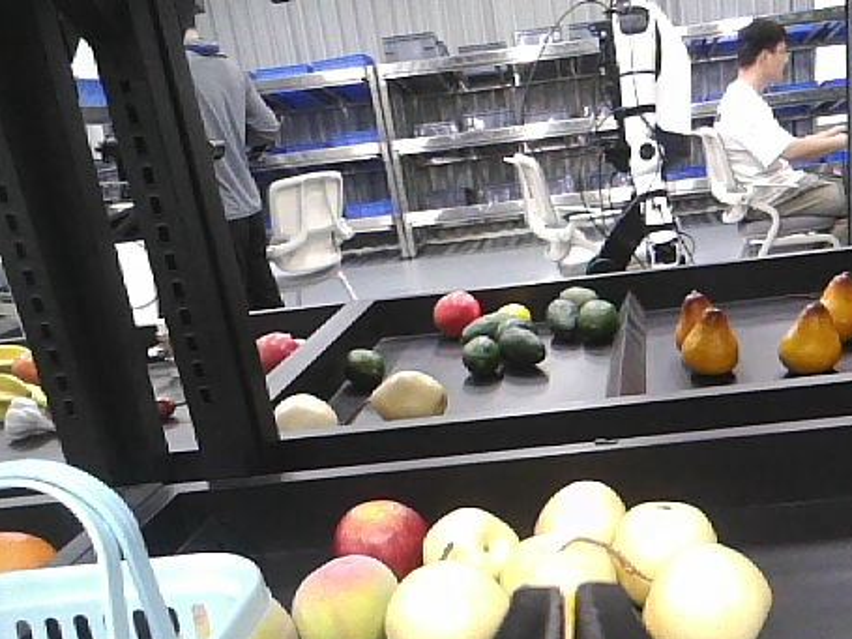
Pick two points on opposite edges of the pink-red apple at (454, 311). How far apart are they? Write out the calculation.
Real span: about 7.9 cm
Opposite edges: (438, 328), (471, 295)
Span in pixels = sqrt((471 - 438)^2 + (328 - 295)^2) = 47 px
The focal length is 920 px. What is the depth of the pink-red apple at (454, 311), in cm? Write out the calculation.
Distance from the camera = focal length * real span / span in pixels = 920 * 7.9 / 47 = 154.6 cm
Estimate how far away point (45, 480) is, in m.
0.367
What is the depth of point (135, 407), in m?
0.917
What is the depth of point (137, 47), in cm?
76.2
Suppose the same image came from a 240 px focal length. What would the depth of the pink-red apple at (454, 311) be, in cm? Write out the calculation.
Distance from the camera = focal length * real span / span in pixels = 240 * 7.9 / 47 = 40.3 cm
